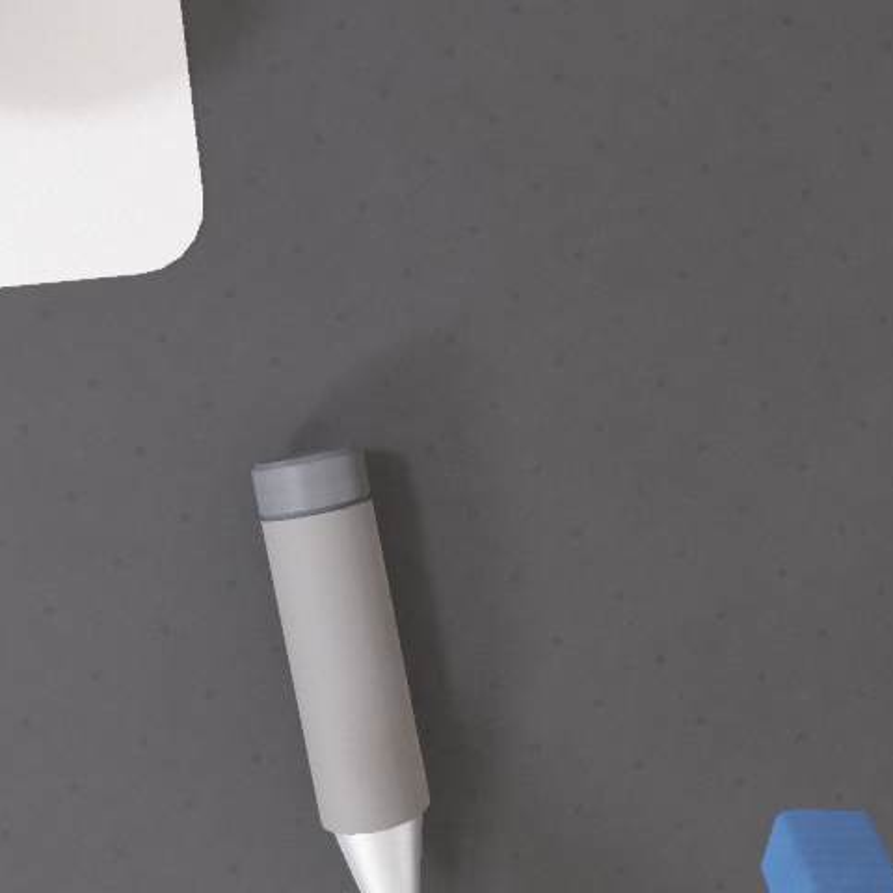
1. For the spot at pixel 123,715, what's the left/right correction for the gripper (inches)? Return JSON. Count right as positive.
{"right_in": -1.6}
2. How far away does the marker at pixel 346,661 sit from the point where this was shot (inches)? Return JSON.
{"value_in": 6.3}
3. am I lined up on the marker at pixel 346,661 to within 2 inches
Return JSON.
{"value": true}
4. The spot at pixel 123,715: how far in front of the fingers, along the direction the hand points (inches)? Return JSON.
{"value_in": 2.7}
